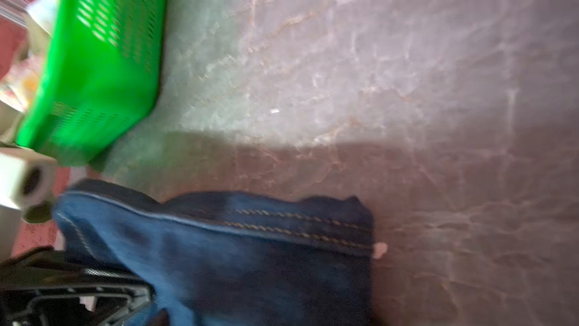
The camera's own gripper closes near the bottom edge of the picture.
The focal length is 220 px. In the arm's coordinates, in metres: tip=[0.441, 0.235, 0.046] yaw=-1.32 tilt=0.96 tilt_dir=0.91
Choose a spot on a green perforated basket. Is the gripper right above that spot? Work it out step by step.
Green perforated basket: at (95, 69)
Where the gripper would land: (297, 306)
Offset right in the image ~ -0.159 m
Offset up in the image ~ 0.180 m
Image right, in the arm's axes = (cos(yaw), sin(yaw)) = (cos(-1.32), sin(-1.32)) = (0.248, -0.969)
Image up, in the arm's axes = (-sin(yaw), cos(yaw)) = (0.969, 0.248)
Move = offset right * image right + offset up * image up = -0.159 * (0.248, -0.969) + 0.180 * (0.969, 0.248) = (0.135, 0.199) m
Target = tip + move = (0.441, 0.235) + (0.135, 0.199) = (0.576, 0.434) m
Length of the move = sqrt(0.135**2 + 0.199**2) = 0.240 m
Lined up (within 0.02 m)? 0.240 >= 0.02, so no
